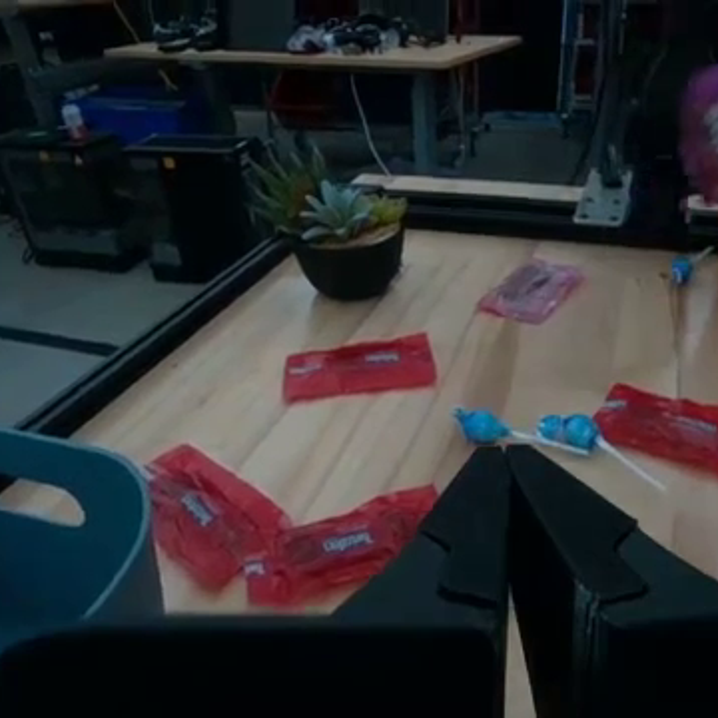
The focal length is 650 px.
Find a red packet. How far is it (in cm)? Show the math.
Location: (363, 367)
Endpoints: (283, 382), (433, 358)
Span in the image = sqrt((433 - 283)^2 + (382 - 358)^2) = 152 px
Actual span ≈ 11.2 cm
Distance from the camera = focal length * actual span / span in the image = 650 * 11.2 / 152 = 47.9 cm
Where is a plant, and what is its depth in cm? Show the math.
Location: (338, 220)
Endpoints: (306, 209), (369, 215)
Span in the image = sqrt((369 - 306)^2 + (215 - 209)^2) = 63 px
Actual span ≈ 5.2 cm
Distance from the camera = focal length * actual span / span in the image = 650 * 5.2 / 63 = 53.7 cm
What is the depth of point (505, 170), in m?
3.401
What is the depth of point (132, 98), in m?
2.961
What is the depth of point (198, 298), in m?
0.568
